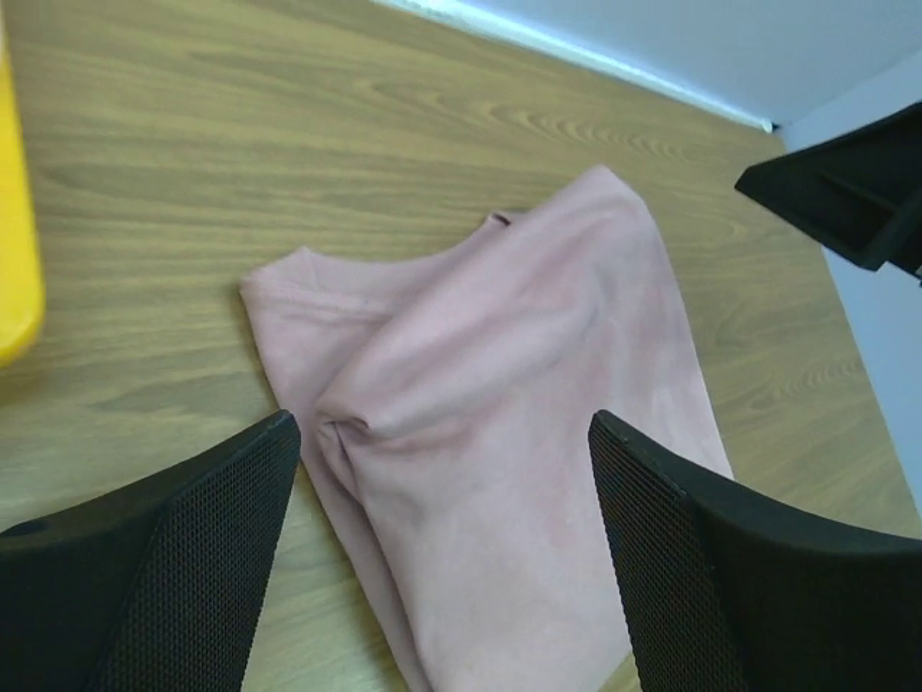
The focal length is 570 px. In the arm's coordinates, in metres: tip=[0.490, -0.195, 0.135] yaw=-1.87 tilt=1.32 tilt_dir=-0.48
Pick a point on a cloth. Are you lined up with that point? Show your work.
Cloth: pixel (442, 381)
Going straight down, the gripper lands at: (292, 483)
Gap right in the picture ≈ 0.046 m
Gap up in the picture ≈ 0.041 m
Picture right, in the arm's axes = (cos(yaw), sin(yaw)) = (cos(-1.87), sin(-1.87)) = (-0.295, -0.956)
Picture up, in the arm's axes = (-sin(yaw), cos(yaw)) = (0.956, -0.295)
Move = gap right · picture right + gap up · picture up = 0.046 · (-0.295, -0.956) + 0.041 · (0.956, -0.295) = (0.026, -0.056) m
Target = tip + move = (0.490, -0.195) + (0.026, -0.056) = (0.516, -0.251) m
Distance to move = √(0.026² + (-0.056)²) = 0.062 m
Lined up (within 0.02 m)? 0.062 ≥ 0.02, so no
